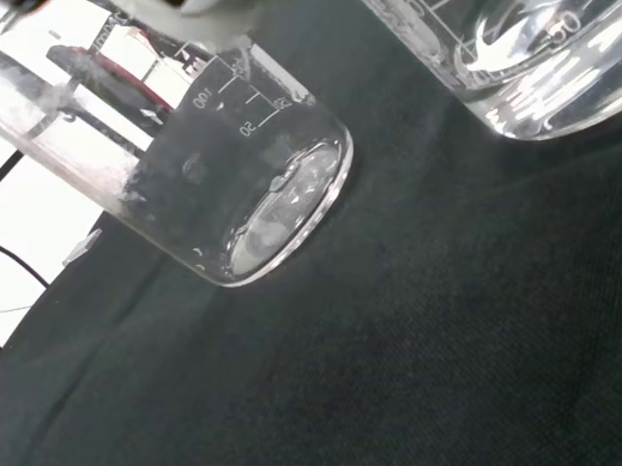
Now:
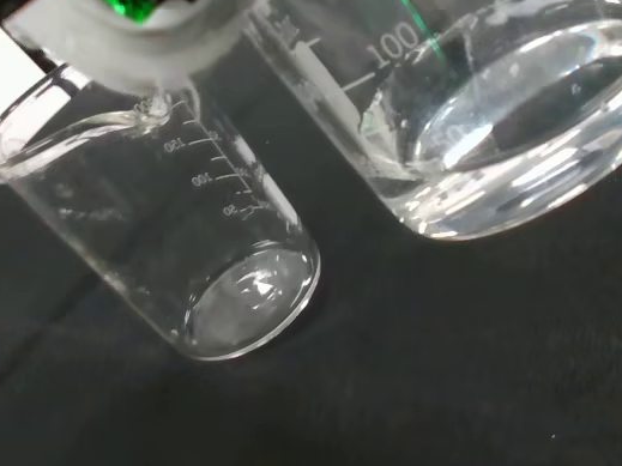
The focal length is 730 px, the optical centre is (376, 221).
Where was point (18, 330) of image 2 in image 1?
[85, 349]
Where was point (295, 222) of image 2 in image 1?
[306, 101]
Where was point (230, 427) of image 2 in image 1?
[270, 329]
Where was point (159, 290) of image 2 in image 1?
[164, 204]
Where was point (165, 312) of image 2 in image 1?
[180, 232]
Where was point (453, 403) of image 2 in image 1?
[513, 180]
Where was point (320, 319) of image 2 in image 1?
[355, 192]
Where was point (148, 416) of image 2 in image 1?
[192, 360]
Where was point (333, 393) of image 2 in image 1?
[375, 245]
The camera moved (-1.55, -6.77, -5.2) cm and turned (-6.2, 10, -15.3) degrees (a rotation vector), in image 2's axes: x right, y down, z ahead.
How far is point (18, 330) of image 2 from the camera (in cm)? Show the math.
Match in image 1: (85, 349)
Lens distortion: small
With the camera's turn undone = (85, 349) rotated by (6.2, -10, 15.3) degrees = (-87, 172)
Disparity in y = 172 - 330 = -158 px
Pixels from centre = 172 - 221 = -49 px
Depth = (focal length * move down - pixels from centre * move ahead) / disparity = (730 * (-6.77) - (-49) * (-5.2)) / (-158) = (-4942.1 - 254.8) / (-158) = -5196.9 / (-158) = 32.9 cm
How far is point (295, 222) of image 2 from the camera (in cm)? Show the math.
Match in image 1: (306, 101)
Lens distortion: small
With the camera's turn undone = (306, 101) rotated by (6.2, -10, 15.3) degrees = (219, -19)
Disparity in y = -19 - 222 = -241 px
Pixels from centre = -19 - 221 = -240 px
Depth = (focal length * move down - pixels from centre * move ahead) / disparity = (730 * (-6.77) - (-240) * (-5.2)) / (-241) = (-4942.1 - 1248) / (-241) = -6190.1 / (-241) = 25.7 cm
